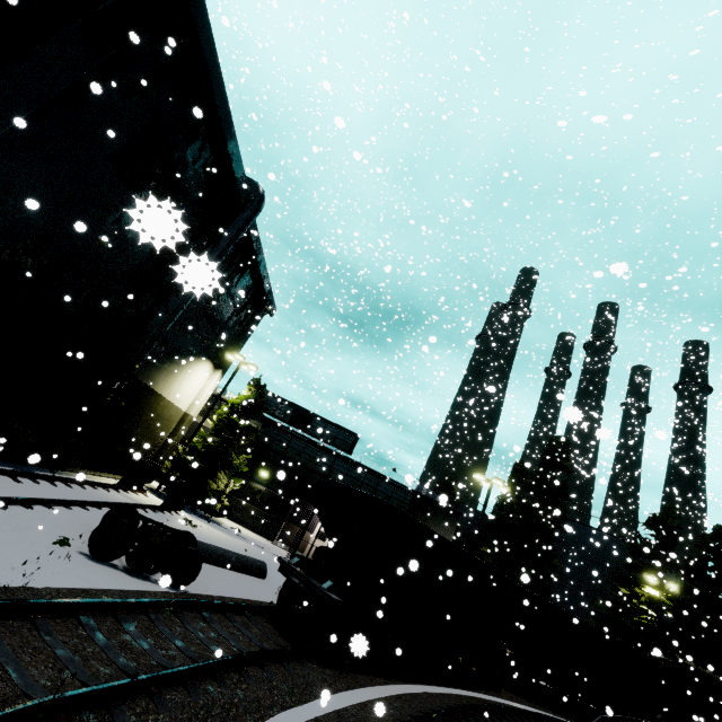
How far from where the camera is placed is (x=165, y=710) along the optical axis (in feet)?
17.0

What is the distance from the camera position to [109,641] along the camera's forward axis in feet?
20.0

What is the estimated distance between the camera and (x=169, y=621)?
7.70m

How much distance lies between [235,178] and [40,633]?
1804 centimetres

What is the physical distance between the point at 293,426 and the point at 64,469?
17708mm

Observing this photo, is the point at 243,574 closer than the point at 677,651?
Yes

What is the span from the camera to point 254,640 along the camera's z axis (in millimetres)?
8805

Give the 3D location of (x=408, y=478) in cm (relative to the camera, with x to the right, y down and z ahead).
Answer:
(103, 253, 776)

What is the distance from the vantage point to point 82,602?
20.6ft

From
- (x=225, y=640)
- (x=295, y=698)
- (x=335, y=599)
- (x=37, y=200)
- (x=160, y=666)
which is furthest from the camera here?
(x=37, y=200)

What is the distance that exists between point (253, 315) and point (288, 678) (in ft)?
80.7

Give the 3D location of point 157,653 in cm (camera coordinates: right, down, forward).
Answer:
(-359, 516, 637)

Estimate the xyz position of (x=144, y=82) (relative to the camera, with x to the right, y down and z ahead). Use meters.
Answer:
(-5.69, -7.33, 9.52)

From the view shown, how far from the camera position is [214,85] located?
14.0 m

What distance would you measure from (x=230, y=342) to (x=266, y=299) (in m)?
4.28

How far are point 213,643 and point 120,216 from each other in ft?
47.3

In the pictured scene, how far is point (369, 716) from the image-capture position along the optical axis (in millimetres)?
8055

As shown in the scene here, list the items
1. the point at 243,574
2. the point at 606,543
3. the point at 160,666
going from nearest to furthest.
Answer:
the point at 160,666 < the point at 243,574 < the point at 606,543

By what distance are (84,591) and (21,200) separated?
10.8 m

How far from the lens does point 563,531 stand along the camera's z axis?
34062 mm

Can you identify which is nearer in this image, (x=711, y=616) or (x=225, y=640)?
(x=225, y=640)

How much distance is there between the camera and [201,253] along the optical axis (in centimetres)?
1734
